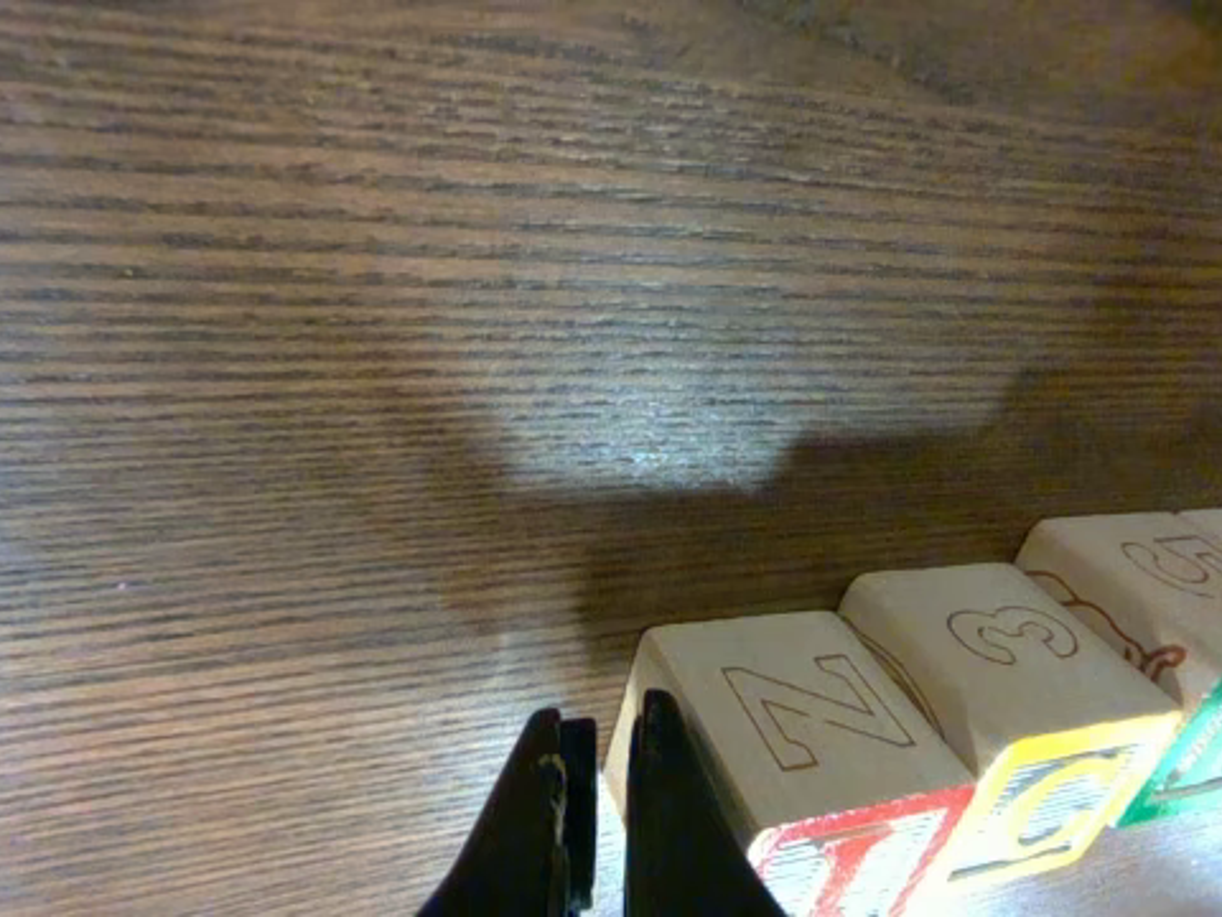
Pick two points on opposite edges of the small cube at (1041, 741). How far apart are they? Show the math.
Physical span ≈ 3.9 cm
Opposite edges: (973, 566), (1084, 851)
Span in the image = √((1084 − 973)² + (851 − 566)²) = 306 px
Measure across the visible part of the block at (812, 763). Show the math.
Physical span ≈ 4.1 cm
Opposite edges: (636, 654), (943, 845)
Span in the image = √((943 − 636)² + (845 − 654)²) = 362 px
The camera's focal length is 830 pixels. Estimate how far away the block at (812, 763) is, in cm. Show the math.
Distance from the camera = focal length × physical span / span in the image = 830 × 4.1 / 362 = 9.4 cm
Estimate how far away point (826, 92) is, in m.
0.077
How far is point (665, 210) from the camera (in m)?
0.078
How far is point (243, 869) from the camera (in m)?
0.106
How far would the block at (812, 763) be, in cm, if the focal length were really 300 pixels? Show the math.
Distance from the camera = focal length × physical span / span in the image = 300 × 4.1 / 362 = 3.4 cm
